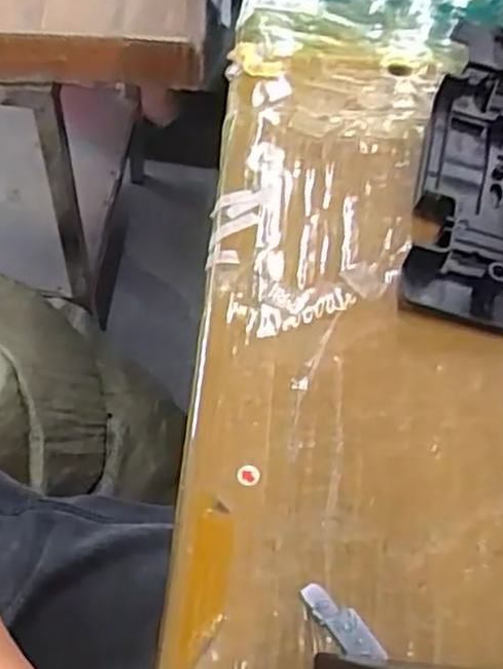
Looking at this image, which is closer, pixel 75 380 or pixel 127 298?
pixel 75 380

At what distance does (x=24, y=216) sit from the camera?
115.3 cm

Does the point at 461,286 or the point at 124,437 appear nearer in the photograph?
the point at 461,286

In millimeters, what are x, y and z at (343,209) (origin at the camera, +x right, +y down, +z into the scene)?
(29, -40, 253)

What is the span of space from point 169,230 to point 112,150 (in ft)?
0.529

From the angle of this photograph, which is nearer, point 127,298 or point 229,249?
point 229,249

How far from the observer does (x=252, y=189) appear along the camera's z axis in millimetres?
257

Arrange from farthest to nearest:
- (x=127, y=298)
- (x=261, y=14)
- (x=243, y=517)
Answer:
1. (x=127, y=298)
2. (x=261, y=14)
3. (x=243, y=517)

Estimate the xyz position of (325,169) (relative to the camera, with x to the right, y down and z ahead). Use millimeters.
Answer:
(24, -54, 263)

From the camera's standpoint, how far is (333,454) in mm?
207

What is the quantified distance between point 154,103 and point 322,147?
1.085 meters

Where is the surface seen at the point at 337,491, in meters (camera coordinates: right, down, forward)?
(0.023, 0.042, 0.200)

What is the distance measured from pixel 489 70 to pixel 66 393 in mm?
588

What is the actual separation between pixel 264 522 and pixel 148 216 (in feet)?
3.712

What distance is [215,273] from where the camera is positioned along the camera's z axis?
0.788 feet

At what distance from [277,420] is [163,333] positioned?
2.866 feet

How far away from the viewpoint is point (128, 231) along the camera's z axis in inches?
49.96

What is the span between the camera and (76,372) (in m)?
0.803

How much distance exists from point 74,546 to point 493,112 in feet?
0.914

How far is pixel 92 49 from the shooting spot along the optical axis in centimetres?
69.2

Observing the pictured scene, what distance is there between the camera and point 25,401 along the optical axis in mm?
728

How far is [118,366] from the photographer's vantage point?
0.942 metres

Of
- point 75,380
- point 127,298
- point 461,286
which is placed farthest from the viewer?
point 127,298
